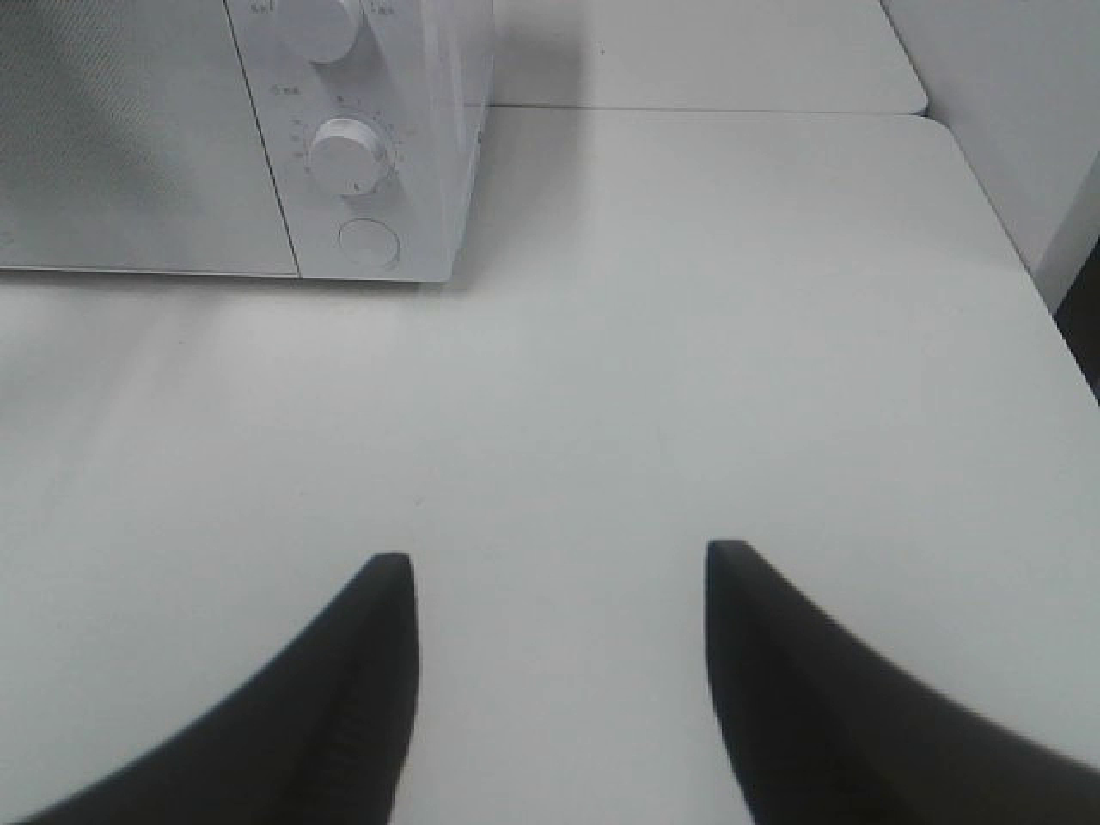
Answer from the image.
Tell me if the round button near <368, 241> is wider than 8.1 centimeters.
=> no
How far do you reckon the round button near <368, 241> is from the microwave near <265, 138> (centimetres)? Leave out the unit.
=> 8
